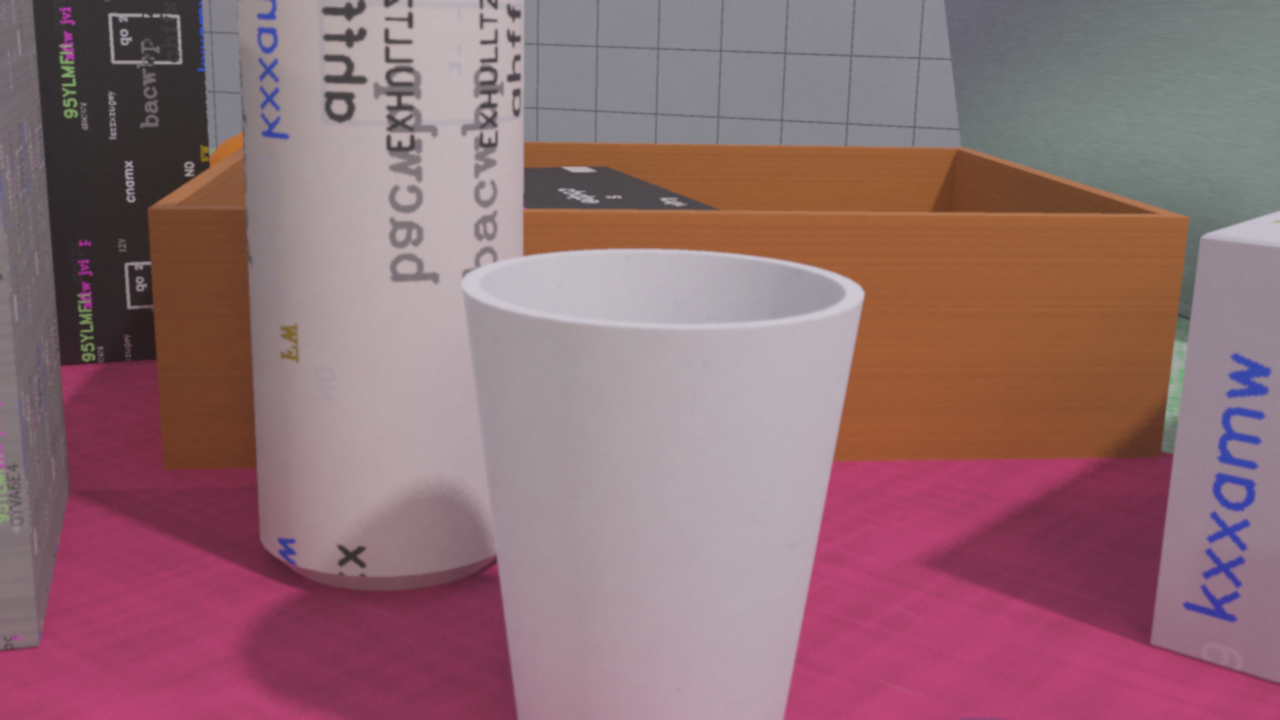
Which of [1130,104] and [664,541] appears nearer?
[664,541]

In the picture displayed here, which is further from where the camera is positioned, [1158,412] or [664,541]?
[1158,412]

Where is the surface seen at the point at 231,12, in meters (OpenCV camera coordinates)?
(-0.341, -0.290, 1.189)

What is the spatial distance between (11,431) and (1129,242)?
0.309 m

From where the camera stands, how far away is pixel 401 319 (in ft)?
1.011

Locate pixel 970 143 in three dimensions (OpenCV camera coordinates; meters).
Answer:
(0.193, -0.126, 0.832)

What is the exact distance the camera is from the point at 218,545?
35.3 cm

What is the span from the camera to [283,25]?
0.296 m

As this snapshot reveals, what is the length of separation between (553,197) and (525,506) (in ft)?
0.847

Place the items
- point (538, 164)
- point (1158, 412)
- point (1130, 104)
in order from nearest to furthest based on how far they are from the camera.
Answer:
point (1158, 412) → point (538, 164) → point (1130, 104)

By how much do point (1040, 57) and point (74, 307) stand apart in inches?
18.76

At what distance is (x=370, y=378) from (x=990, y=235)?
0.651ft

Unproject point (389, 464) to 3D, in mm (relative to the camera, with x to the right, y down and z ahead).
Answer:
(-55, 23, 316)

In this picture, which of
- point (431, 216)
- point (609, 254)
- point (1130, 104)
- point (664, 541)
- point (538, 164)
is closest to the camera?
point (664, 541)

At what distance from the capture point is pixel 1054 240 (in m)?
0.421

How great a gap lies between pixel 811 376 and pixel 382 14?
0.415 feet

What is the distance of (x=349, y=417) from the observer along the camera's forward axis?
0.313 metres

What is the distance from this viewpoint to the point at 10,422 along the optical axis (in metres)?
0.283

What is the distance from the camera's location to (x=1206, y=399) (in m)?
0.293

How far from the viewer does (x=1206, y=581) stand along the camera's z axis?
11.80 inches

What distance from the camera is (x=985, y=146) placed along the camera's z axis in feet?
2.666

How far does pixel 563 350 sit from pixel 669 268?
6.4 centimetres
